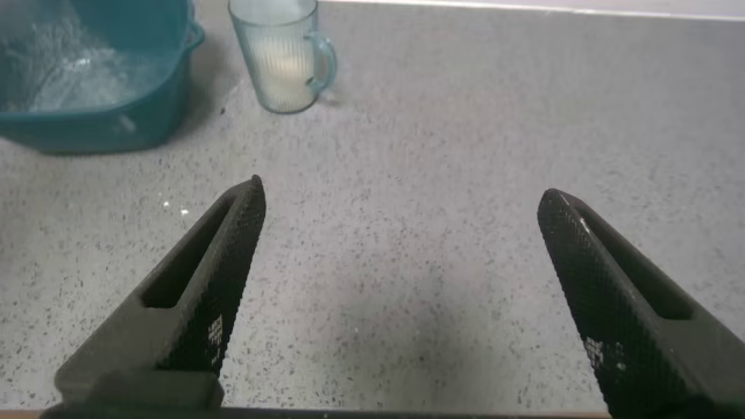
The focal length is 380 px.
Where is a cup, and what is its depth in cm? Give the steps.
Pixel: (279, 52)
Edge pixels: (245, 62), (325, 36)
Apparent size = √((325 − 245)² + (62 − 36)²) = 84 px
Actual size ≈ 8.5 cm
Depth = focal length × actual size ÷ apparent size = 380 × 8.5 ÷ 84 = 38.5 cm
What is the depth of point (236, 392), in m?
0.268
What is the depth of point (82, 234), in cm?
33.1
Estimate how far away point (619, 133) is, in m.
0.437
